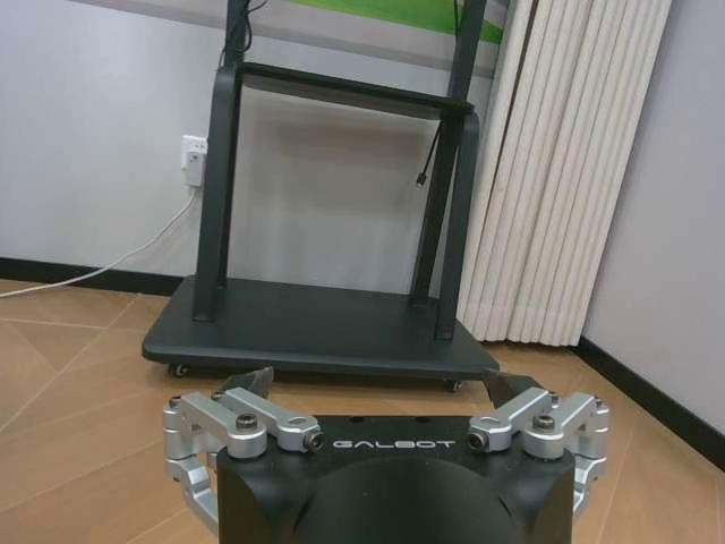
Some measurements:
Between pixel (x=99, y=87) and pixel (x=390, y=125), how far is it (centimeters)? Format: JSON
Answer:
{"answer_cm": 71.9}
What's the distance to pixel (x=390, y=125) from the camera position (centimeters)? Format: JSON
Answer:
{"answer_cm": 116.7}
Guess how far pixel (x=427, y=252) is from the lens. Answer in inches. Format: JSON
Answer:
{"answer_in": 45.7}
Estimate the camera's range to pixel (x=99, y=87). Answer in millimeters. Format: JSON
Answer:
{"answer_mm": 1064}
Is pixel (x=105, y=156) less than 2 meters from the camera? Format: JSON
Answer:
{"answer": true}
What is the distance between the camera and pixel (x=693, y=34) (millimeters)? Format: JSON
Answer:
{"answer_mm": 1004}
